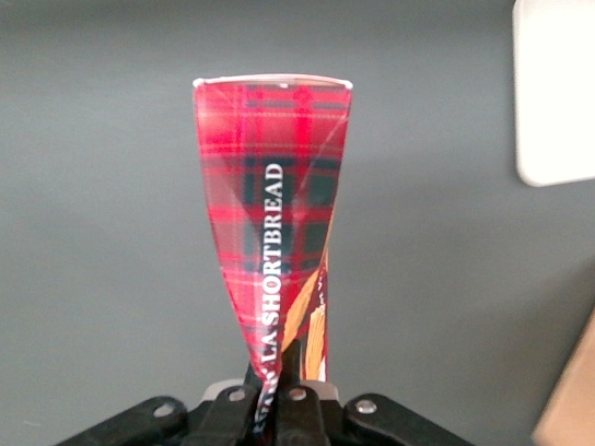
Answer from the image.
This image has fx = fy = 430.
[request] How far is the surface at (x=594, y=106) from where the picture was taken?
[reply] It's 57 centimeters away.
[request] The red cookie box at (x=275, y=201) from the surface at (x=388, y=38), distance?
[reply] approx 51 centimeters
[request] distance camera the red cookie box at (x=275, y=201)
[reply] Maybe 11 centimeters.
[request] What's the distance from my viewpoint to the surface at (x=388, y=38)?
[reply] Depth: 54 centimeters.
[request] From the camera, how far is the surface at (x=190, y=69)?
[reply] 54 centimeters or so.
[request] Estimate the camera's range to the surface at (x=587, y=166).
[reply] 59 centimeters.
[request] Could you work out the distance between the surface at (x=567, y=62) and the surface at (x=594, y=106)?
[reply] Estimated: 7 centimeters.
